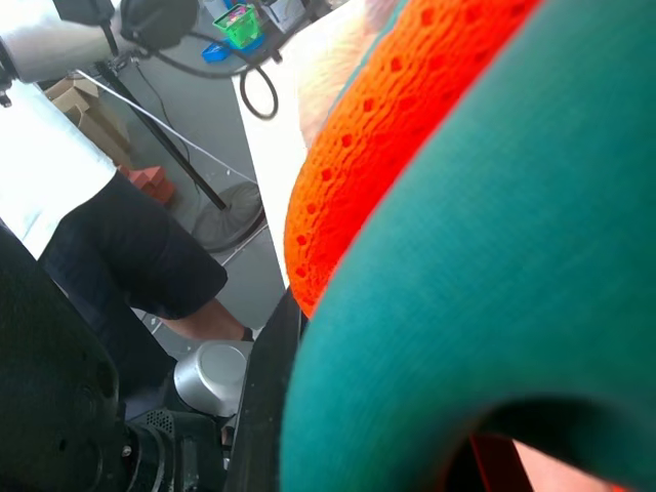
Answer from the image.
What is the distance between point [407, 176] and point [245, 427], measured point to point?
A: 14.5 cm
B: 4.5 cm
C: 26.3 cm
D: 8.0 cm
B: 4.5 cm
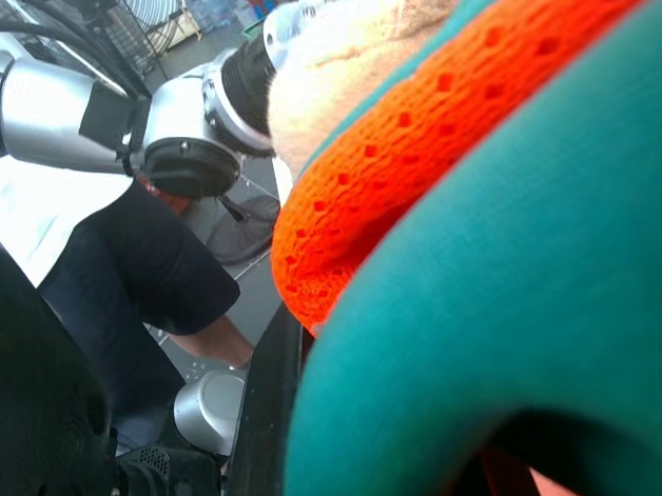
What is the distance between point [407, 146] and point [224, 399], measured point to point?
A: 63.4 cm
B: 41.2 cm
B: 41.2 cm
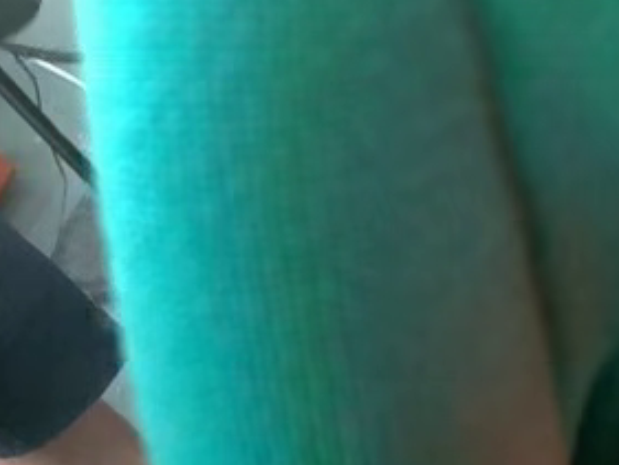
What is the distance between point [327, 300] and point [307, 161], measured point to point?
0.9 cm
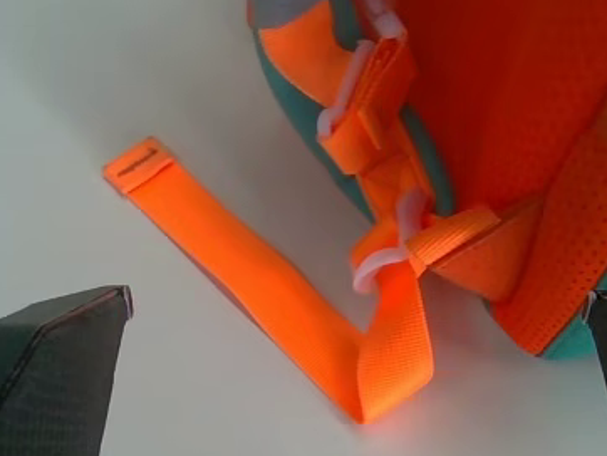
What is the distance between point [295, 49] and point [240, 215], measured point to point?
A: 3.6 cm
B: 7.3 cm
B: 7.3 cm
